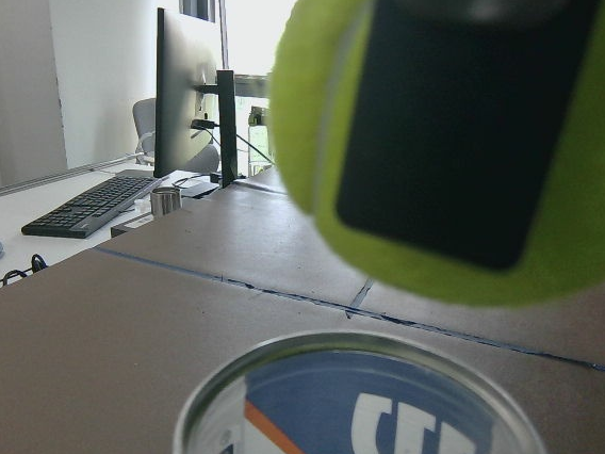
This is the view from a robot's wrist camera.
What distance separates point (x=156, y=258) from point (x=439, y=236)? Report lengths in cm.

65.3 cm.

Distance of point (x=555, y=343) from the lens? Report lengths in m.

0.529 m.

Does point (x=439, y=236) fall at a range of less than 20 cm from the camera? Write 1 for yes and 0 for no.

1

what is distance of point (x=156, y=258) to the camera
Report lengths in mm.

705 mm.

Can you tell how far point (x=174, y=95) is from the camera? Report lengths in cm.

101.7 cm.

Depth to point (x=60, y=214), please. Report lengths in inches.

43.9 in.

